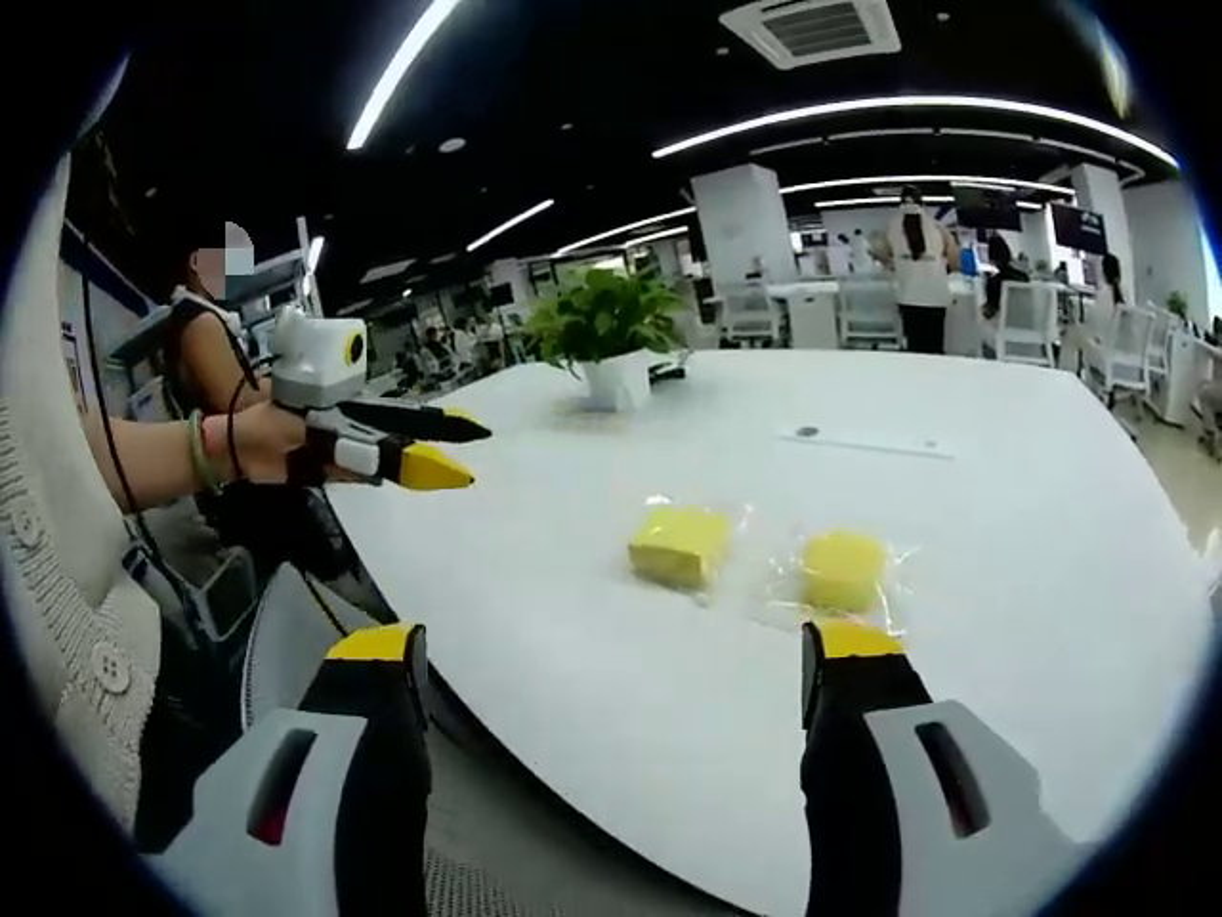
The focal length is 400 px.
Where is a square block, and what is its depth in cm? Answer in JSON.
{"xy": [682, 543], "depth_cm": 37.6}
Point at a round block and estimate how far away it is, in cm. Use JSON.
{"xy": [841, 568], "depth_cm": 29.1}
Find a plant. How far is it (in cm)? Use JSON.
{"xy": [608, 329], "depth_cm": 76.0}
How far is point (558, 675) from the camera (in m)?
0.308
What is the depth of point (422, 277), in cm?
522.3
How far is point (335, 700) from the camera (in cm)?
6.1
